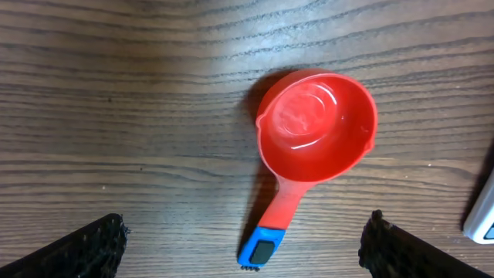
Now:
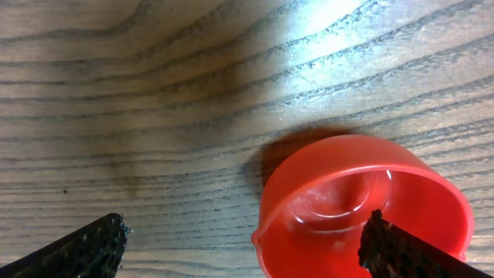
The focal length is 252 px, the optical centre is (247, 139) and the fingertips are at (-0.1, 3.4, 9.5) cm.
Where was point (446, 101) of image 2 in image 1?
[370, 62]
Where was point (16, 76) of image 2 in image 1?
[93, 4]
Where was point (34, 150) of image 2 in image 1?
[93, 64]
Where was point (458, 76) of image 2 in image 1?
[377, 47]
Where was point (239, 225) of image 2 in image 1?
[236, 138]
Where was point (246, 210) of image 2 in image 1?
[242, 126]
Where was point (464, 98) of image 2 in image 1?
[380, 61]
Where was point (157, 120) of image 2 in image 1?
[191, 51]
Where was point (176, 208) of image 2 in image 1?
[192, 121]
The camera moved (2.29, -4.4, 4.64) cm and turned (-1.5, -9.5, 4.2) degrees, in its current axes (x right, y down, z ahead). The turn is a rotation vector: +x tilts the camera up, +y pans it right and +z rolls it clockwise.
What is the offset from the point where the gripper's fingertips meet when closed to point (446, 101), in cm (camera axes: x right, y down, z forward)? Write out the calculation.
Match in image 1: (370, 62)
Lens distortion: small
Corrected for the turn = (370, 62) rotated by (1.5, 9.5, -4.2) degrees = (421, 35)
Parallax in y = 35 − 101 = -66 px
Pixels from centre = 35 − 139 = -104 px
Depth = (focal length × move down − pixels from centre × move ahead) ÷ parallax = (252 × (-4.4) − (-104) × 4.64) ÷ (-66) = (-1108.8 − (-482.56)) ÷ (-66) = -626.24 ÷ (-66) = 9.5 cm
Right of the camera = (x − centre x) × depth ÷ focal length = (446 − 247) × 9.5 ÷ 252 = 7.5 cm
Down from the camera = (y − centre y) × depth ÷ focal length = (101 − 139) × 9.5 ÷ 252 = -1.4 cm
From the fingertips = (right, down, depth) − fingertips = (7.5, -1.4, 9.5) − (-0.1, 3.4, 9.5) = (7.6, -4.8, 0.0) cm
Between the fingers? no
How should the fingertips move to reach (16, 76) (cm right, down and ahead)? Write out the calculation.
Match in image 1: (93, 4)
Lens distortion: small
Corrected for the turn = (93, 4) rotated by (1.5, 9.5, -4.2) degrees = (135, 17)
Parallax in x = 135 − 16 = 119 px
Pixels from centre = 135 − 247 = -112 px
Depth = (focal length × move right − pixels from centre × move ahead) ÷ parallax = (252 × 2.29 − (-112) × 4.64) ÷ 119 = (577.08 − (-519.68)) ÷ 119 = 1096.76 ÷ 119 = 9.2 cm
Right of the camera ≈ -8.6 cm
Down from the camera ≈ -2.4 cm
From the fingertips = (right, down, depth) − fingertips = (-8.6, -2.4, 9.2) − (-0.1, 3.4, 9.5) = (-8.5, -5.8, -0.3) cm
Between the fingers? no
